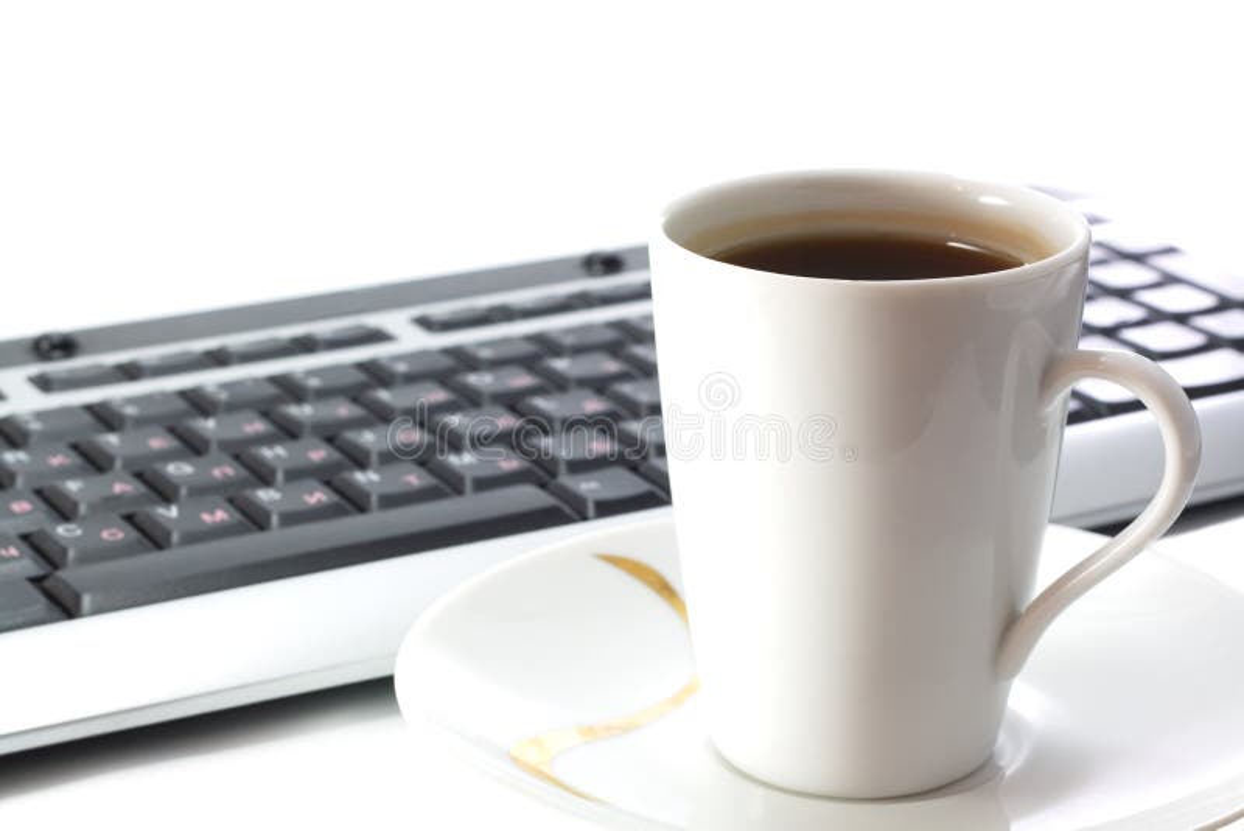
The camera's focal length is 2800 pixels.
Question: Is the mug handle less than 70 cm from the camera? Answer yes or no.
Answer: yes

Question: hey which is further back, point column 115, row 371 or the ceramic mug rim
Reply in plain English.
Answer: Looks like point column 115, row 371.

Question: Guess how far point column 963, row 324 is from the lens. Reply in plain English.
Answer: About 49.6 cm.

